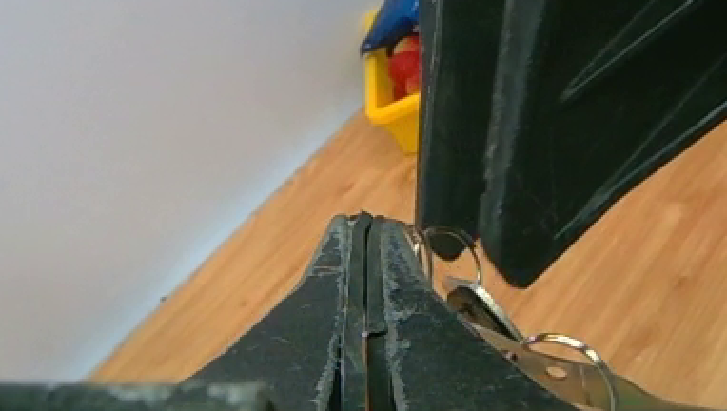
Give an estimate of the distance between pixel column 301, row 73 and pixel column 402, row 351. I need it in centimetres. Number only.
82.4
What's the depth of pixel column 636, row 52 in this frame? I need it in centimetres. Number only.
16.0
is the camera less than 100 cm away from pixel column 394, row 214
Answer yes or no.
yes
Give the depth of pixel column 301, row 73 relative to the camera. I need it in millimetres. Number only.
893
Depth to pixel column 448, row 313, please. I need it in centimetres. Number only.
10.2
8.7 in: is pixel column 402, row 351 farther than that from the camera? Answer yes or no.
no
